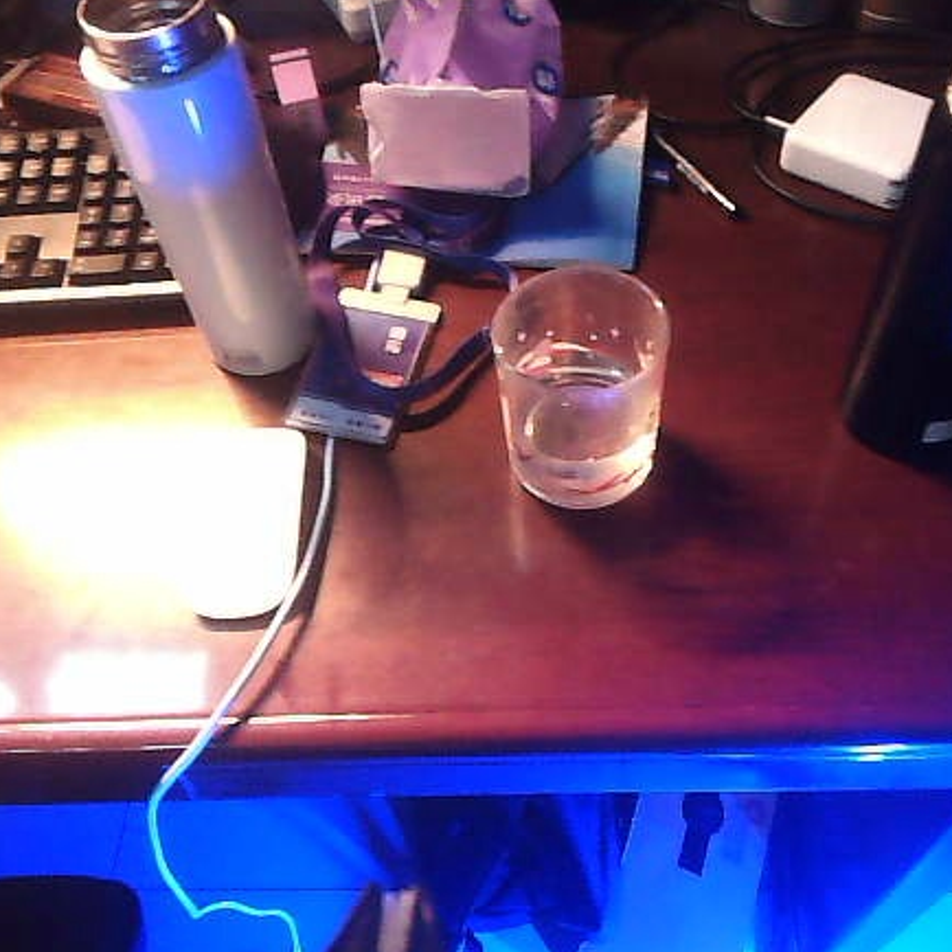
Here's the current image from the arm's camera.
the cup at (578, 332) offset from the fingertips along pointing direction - 403 mm
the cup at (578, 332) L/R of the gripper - Right
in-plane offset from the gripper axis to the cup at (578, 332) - Right: 47 mm, then down: 83 mm
